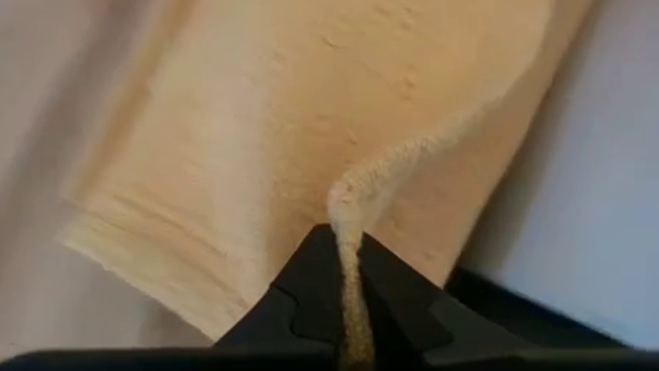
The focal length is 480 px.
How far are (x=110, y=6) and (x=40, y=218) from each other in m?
0.10

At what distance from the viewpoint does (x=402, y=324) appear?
6.6 centimetres

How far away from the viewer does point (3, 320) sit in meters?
0.20

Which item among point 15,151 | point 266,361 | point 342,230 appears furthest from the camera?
point 15,151

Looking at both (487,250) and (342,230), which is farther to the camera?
(487,250)

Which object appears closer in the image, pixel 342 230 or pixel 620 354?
pixel 620 354

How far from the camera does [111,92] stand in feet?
0.68

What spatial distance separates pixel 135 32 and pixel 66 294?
0.12m

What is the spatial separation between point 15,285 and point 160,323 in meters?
0.07

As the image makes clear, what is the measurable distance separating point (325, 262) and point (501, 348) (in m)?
0.04

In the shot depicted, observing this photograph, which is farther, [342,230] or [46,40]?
[46,40]

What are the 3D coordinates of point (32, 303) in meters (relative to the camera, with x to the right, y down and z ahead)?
(-0.133, 0.053, 0.204)

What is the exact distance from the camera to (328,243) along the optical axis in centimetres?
9.6

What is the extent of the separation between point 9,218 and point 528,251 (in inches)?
8.96

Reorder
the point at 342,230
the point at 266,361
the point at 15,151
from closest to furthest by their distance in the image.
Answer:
1. the point at 266,361
2. the point at 342,230
3. the point at 15,151

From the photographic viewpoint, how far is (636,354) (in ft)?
0.13

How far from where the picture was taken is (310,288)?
7.5cm

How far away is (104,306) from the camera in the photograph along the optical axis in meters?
0.21

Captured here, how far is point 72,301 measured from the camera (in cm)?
20.9

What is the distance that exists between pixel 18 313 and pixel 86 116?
9.3cm

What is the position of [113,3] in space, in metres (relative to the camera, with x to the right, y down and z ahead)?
(-0.101, -0.085, 0.210)

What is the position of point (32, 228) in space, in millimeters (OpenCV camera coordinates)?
(-132, 19, 202)

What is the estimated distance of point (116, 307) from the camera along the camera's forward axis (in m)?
0.22
